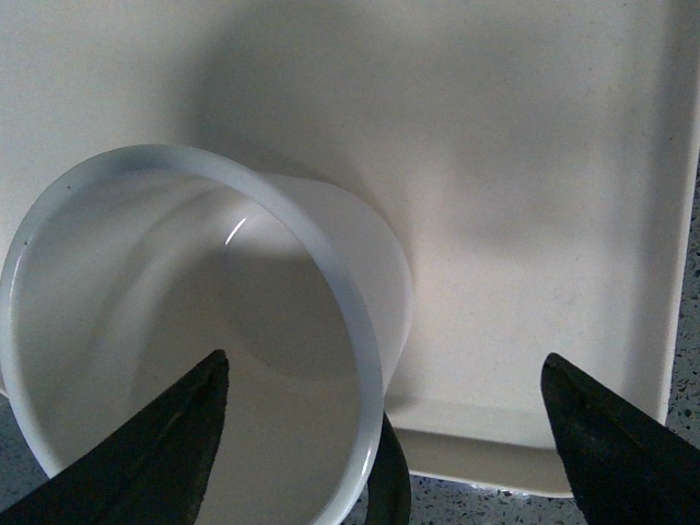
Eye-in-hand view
**Question:** Is the surface at <463, 104> set back farther from the camera than the surface at <278, 299>? Reply YES or NO.
**Answer:** NO.

**Question:** Is the surface at <592, 442> nearer the camera than the surface at <409, 199>, or is it the reverse?
**Answer:** The surface at <592, 442>.

**Question:** The surface at <627, 475> closer than the surface at <622, 295>? Reply YES or NO.
**Answer:** YES.

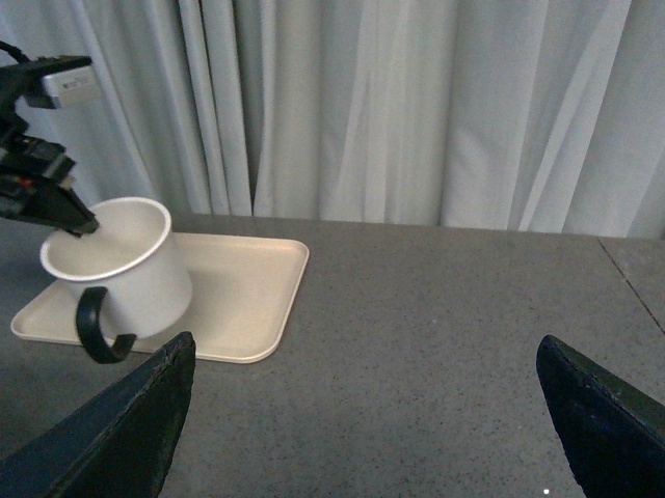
**Question:** Is the surface at <248, 191> set back farther from the camera than the surface at <478, 332>? Reply YES or NO.
**Answer:** YES.

**Question:** Is the surface at <303, 317> nearer the camera than the surface at <383, 129>, or is it the reverse?
**Answer:** The surface at <303, 317>.

**Question:** The surface at <158, 93> closer than the surface at <292, 305>? Reply YES or NO.
**Answer:** NO.

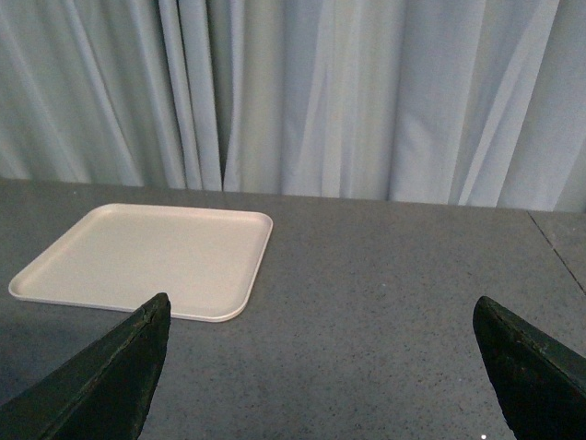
**Question:** Is the surface at <190, 118> set back farther from the camera than the surface at <354, 42>? Reply YES or NO.
**Answer:** YES.

**Question:** Is the surface at <231, 379> nearer the camera than the surface at <202, 135>, or is it the reverse?
**Answer:** The surface at <231, 379>.

**Question:** The surface at <285, 72> closer than the surface at <311, 206>? Reply YES or NO.
**Answer:** YES.

